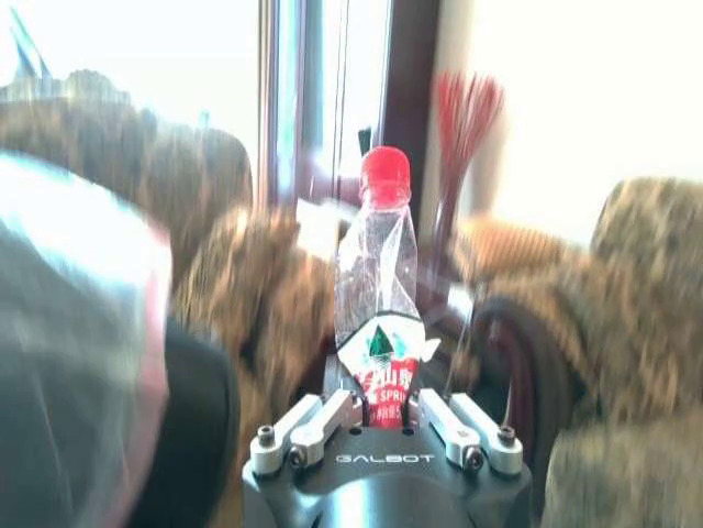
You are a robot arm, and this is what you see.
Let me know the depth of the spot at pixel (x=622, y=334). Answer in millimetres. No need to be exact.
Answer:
Around 811 millimeters.
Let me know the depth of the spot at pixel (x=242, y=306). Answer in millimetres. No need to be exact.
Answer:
Around 823 millimeters.
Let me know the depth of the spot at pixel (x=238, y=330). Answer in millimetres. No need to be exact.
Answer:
Around 824 millimeters.
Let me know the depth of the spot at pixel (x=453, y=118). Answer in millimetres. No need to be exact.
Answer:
Around 1511 millimeters.
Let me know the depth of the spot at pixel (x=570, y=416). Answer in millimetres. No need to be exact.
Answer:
Around 796 millimeters.
